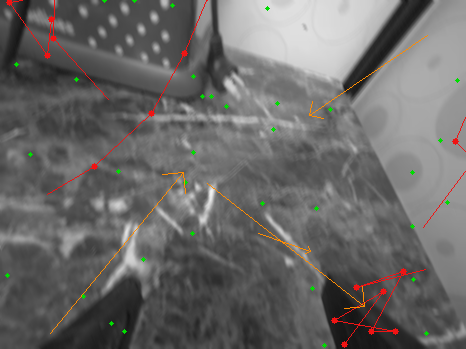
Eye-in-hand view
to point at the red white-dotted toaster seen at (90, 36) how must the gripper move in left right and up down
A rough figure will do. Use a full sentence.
In the wrist camera view, aligning the jaws with the red white-dotted toaster seen at (90, 36) takes a move of 14 cm to the left and 11 cm up.

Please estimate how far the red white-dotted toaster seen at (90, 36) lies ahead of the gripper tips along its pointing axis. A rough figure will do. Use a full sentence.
Looking down the gripper's axis, the fingertips are behind the red white-dotted toaster seen at (90, 36) by 15 cm.

